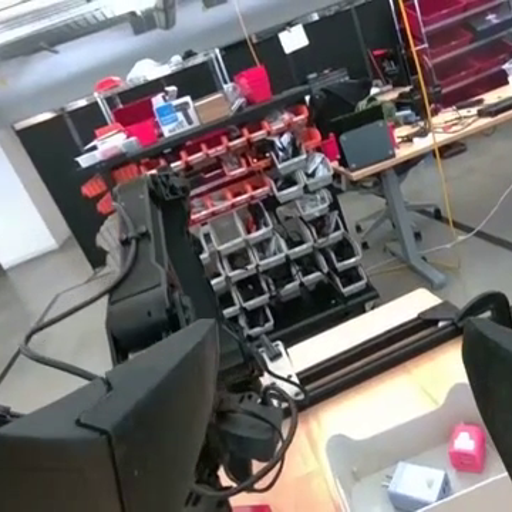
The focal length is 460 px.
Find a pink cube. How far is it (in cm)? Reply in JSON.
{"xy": [468, 435], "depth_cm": 52.6}
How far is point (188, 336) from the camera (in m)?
0.092
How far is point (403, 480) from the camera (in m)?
0.512
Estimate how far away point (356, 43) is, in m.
4.906
